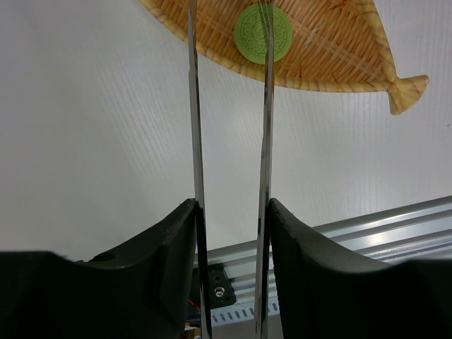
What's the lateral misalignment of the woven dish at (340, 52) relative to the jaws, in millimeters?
Right 83 millimeters
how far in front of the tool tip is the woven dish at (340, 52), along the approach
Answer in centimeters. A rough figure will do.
13 centimeters
